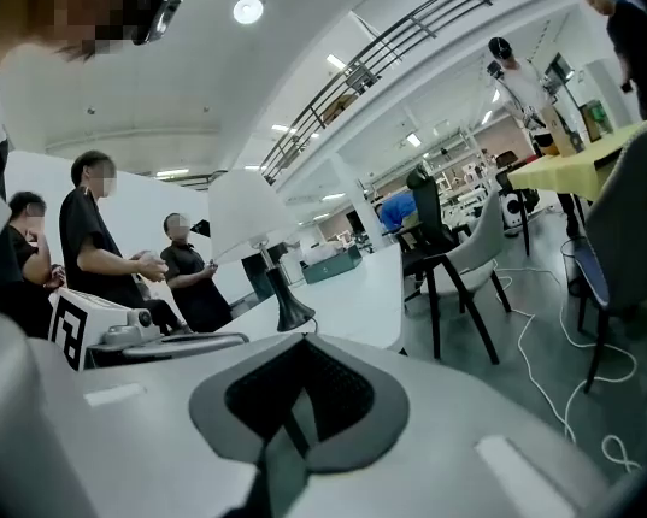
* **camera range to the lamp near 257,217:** 33.2 cm
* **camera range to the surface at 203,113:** 310.2 cm
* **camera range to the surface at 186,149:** 367.5 cm
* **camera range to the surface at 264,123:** 410.9 cm
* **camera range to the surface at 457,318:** 111.6 cm
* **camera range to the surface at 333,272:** 78.2 cm
